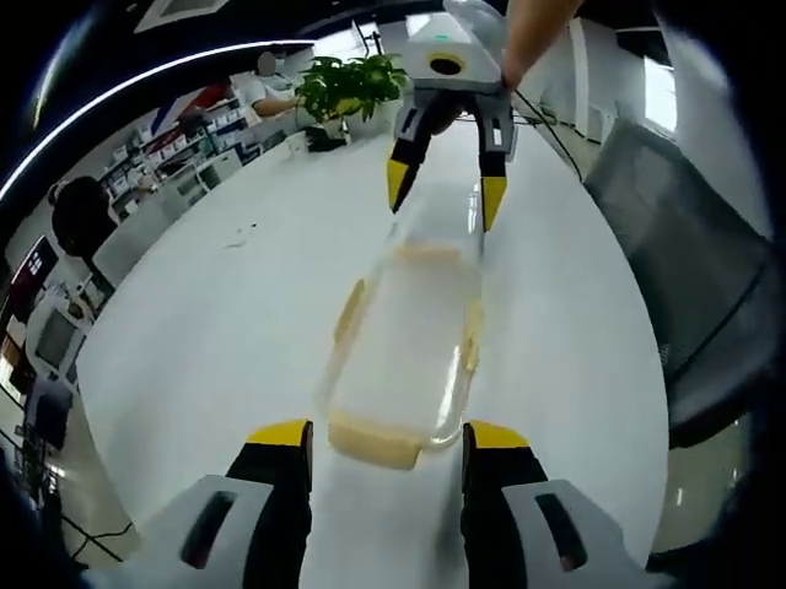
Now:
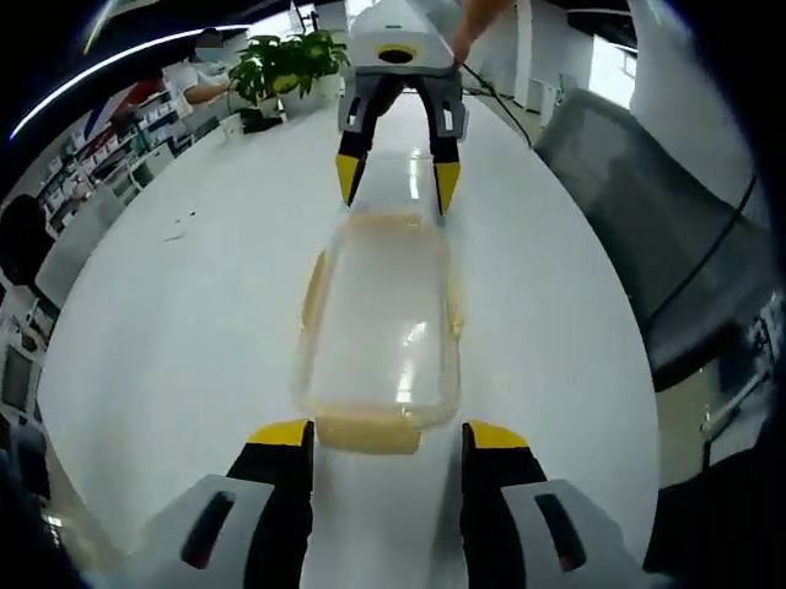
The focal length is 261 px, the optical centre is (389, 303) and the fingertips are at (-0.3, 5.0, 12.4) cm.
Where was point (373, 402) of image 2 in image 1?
[387, 421]
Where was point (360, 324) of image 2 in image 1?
[388, 350]
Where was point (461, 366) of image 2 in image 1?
[468, 401]
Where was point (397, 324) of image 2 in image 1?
[421, 356]
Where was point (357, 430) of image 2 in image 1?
[364, 441]
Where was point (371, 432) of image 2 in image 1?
[376, 445]
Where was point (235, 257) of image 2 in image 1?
[287, 271]
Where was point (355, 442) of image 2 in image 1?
[361, 452]
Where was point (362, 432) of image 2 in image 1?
[368, 444]
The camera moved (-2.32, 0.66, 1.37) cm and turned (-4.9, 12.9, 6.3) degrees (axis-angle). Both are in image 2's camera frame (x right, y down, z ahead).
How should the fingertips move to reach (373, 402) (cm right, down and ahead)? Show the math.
Match in image 1: (387, 421)
Lens distortion: small
With the camera's turn undone = (387, 421) rotated by (4.9, -12.9, -6.3) degrees = (340, 400)
Shift in x = 340 - 373 = -33 px
Pixels from centre = 340 - 389 = -49 px
Depth = (focal length · move right - pixels from centre · move ahead) / shift = (261 · (-2.32) - (-49) · 1.37) / (-33) = (-605.52 - (-67.13)) / (-33) = -538.39 / (-33) = 16.3 cm
Right of the camera ≈ -1.1 cm
Down from the camera ≈ 6.5 cm
Offset = (right, down, depth) - fingertips = (-1.1, 6.5, 16.3) - (-0.3, 5.0, 12.4) = (-0.8, 1.5, 3.9) cm
Would closing now pinch that exact spot? no
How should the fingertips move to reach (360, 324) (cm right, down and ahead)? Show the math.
Match in image 1: (388, 350)
Lens distortion: small
With the camera's turn undone = (388, 350) rotated by (4.9, -12.9, -6.3) degrees = (333, 331)
Shift in x = 333 - 360 = -27 px
Pixels from centre = 333 - 389 = -56 px
Depth = (focal length · move right - pixels from centre · move ahead) / shift = (261 · (-2.32) - (-56) · 1.37) / (-27) = (-605.52 - (-76.72)) / (-27) = -528.8 / (-27) = 19.6 cm
Right of the camera = (x - centre x) · depth / focal length = (360 - 389) · 19.6 / 261 = -2.2 cm
Down from the camera = (y - centre y) · depth / focal length = (324 - 303) · 19.6 / 261 = 1.6 cm
Offset = (right, down, depth) - fingertips = (-2.2, 1.6, 19.6) - (-0.3, 5.0, 12.4) = (-1.9, -3.4, 7.2) cm
Would closing now pinch that exact spot? no
